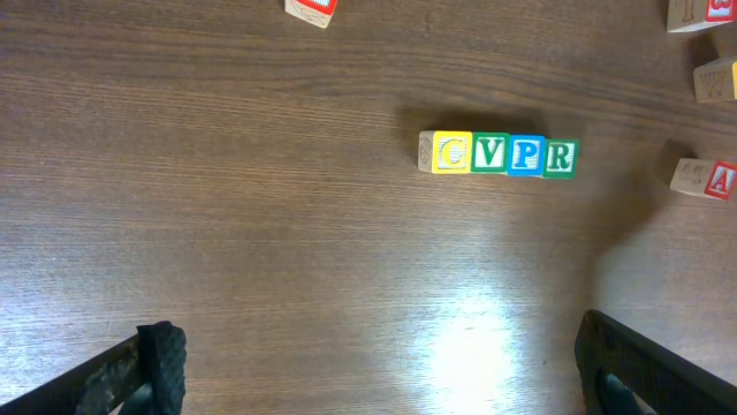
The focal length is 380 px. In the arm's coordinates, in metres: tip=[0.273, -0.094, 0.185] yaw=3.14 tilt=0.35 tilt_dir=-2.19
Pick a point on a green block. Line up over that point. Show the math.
Green block: pixel (489, 142)
Where the gripper would land: (313, 209)
Gap right in the picture ≈ 0.127 m
Gap up in the picture ≈ 0.051 m
Picture right, in the arm's axes = (cos(yaw), sin(yaw)) = (cos(3.14), sin(3.14)) = (-1.000, 0.002)
Picture up, in the arm's axes = (-sin(yaw), cos(yaw)) = (-0.002, -1.000)
Move = gap right × picture right + gap up × picture up = 0.127 × (-1.000, 0.002) + 0.051 × (-0.002, -1.000) = (-0.127, -0.051) m
Target = tip + move = (0.273, -0.094) + (-0.127, -0.051) = (0.146, -0.145) m
Length of the move = √((-0.127)² + (-0.051)²) = 0.137 m
Lined up before the move (within 0.02 m)? 0.137 ≥ 0.02, so no
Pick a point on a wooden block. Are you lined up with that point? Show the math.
Wooden block: pixel (715, 75)
Where the gripper would land: (313, 209)
Gap right in the picture ≈ 0.344 m
Gap up in the picture ≈ 0.110 m
Picture right, in the arm's axes = (cos(yaw), sin(yaw)) = (cos(3.14), sin(3.14)) = (-1.000, 0.002)
Picture up, in the arm's axes = (-sin(yaw), cos(yaw)) = (-0.002, -1.000)
Move = gap right × picture right + gap up × picture up = 0.344 × (-1.000, 0.002) + 0.110 × (-0.002, -1.000) = (-0.344, -0.109) m
Target = tip + move = (0.273, -0.094) + (-0.344, -0.109) = (-0.071, -0.203) m
Length of the move = √((-0.344)² + (-0.109)²) = 0.361 m
Lined up (within 0.02 m)? 0.361 ≥ 0.02, so no
